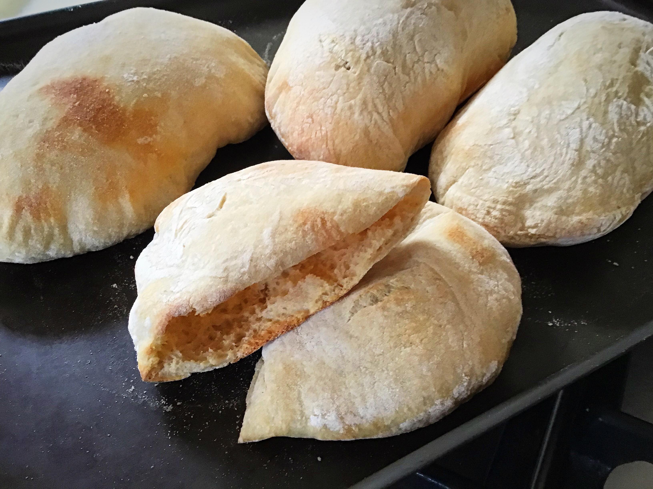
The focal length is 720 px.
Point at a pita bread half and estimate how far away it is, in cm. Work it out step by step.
Position in the image: (260, 259)
Opposite edges: (132, 332), (419, 176)
Apparent size = sqrt((419 - 132)^2 + (332 - 176)^2) = 327 px
Physical size: about 14.0 cm
Distance from the camera = focal length * physical size / apparent size = 720 * 14.0 / 327 = 30.8 cm
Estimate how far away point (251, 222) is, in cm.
29.6
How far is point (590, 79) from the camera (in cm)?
35.4
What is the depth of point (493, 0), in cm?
40.6
